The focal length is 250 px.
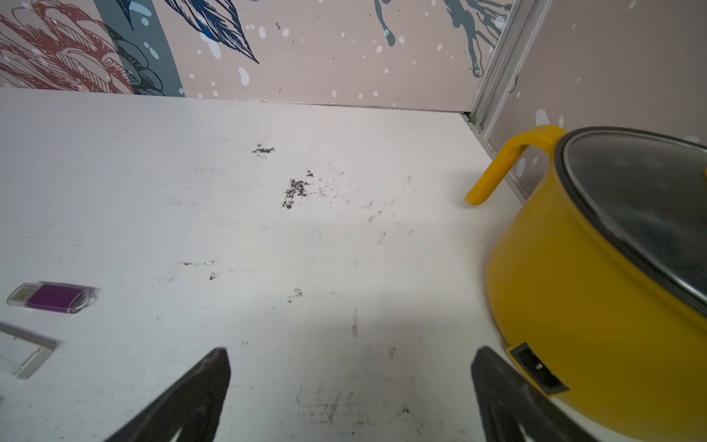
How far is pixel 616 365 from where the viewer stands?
131 mm

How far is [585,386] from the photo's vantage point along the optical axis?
15.2 centimetres

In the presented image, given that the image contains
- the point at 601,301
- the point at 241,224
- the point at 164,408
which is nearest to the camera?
the point at 164,408

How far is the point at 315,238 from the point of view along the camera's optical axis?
25.2 centimetres

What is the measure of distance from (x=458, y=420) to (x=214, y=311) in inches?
7.53

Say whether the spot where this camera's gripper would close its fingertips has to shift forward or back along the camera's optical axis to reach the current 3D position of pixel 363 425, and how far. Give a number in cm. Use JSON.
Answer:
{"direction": "forward", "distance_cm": 6.5}

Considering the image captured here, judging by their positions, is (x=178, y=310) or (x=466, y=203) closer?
(x=178, y=310)

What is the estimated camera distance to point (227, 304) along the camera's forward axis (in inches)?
7.92

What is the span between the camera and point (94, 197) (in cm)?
25.9

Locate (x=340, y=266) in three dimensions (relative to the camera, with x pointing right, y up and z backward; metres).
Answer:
(-0.010, -0.042, -0.234)

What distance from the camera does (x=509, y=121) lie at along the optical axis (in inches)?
17.05

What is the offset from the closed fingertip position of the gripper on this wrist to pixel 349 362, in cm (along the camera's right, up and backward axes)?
(-0.2, -4.8, -8.7)

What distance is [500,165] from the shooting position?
0.224m

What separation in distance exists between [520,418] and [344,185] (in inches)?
10.31

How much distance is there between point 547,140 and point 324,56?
385 millimetres

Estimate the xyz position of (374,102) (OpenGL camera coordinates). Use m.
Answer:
(0.047, 0.214, -0.493)

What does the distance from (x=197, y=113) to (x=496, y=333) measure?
1.533ft

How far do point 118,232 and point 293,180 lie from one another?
0.574 feet

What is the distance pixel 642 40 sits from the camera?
24.1 centimetres

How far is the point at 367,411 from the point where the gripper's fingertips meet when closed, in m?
0.098

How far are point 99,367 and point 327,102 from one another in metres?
0.460

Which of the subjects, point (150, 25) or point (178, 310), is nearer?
point (178, 310)

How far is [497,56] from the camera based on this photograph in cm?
43.9

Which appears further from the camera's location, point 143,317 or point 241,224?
point 241,224

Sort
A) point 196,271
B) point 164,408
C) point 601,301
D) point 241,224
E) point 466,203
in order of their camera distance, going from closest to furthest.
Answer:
point 164,408 → point 601,301 → point 196,271 → point 241,224 → point 466,203

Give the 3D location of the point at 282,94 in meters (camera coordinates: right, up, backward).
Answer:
(-0.130, 0.222, -0.473)

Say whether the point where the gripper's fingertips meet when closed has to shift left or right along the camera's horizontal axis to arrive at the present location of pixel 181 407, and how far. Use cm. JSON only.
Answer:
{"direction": "left", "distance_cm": 4.8}
